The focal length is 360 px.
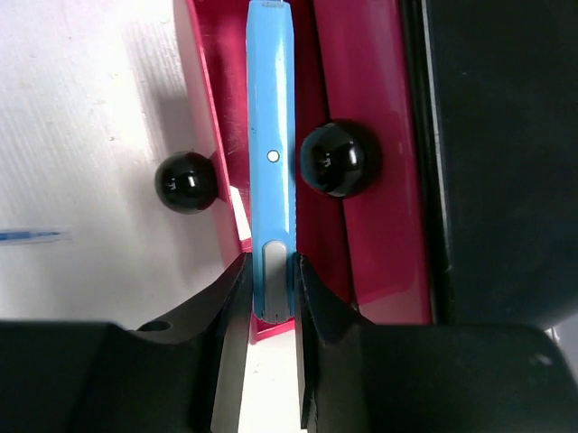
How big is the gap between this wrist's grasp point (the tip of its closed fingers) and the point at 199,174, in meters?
0.05

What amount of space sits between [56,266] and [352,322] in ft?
0.75

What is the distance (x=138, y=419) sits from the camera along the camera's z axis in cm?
4.9

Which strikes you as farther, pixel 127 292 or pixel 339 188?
pixel 127 292

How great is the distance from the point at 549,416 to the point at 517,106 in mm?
122

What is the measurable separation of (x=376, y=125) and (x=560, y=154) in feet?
0.23

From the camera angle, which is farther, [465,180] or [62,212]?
[62,212]

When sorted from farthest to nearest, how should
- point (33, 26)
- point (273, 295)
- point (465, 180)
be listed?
point (33, 26), point (273, 295), point (465, 180)

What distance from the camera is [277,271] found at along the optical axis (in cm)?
13.8

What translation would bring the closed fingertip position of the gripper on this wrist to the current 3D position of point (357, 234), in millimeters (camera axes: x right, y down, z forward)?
(37, -11, 8)

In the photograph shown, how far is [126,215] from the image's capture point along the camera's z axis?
24.7 centimetres

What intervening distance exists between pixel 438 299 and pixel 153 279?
7.96 inches

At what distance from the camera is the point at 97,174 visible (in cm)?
23.7

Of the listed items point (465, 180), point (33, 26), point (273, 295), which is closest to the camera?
point (465, 180)

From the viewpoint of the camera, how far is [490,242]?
123 mm

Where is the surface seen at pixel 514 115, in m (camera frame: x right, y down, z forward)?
(0.077, -0.037, 0.120)

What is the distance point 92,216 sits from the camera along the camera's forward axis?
23.9 centimetres

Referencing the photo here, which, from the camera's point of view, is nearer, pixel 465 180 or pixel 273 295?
pixel 465 180

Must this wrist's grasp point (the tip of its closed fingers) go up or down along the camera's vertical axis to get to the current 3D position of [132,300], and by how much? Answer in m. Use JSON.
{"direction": "down", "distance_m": 0.040}

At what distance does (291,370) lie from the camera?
1.009ft

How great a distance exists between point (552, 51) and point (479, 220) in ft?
0.22

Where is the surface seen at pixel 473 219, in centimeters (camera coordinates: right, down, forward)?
(6.3, -0.1, 11.9)

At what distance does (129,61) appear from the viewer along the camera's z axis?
23.7cm

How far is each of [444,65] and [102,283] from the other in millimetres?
243

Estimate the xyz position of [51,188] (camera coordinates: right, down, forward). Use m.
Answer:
(-0.155, -0.022, 0.228)

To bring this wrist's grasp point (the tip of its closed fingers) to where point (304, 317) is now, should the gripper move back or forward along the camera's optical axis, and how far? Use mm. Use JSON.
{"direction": "back", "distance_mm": 48}

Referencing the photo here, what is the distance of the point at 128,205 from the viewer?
0.25m
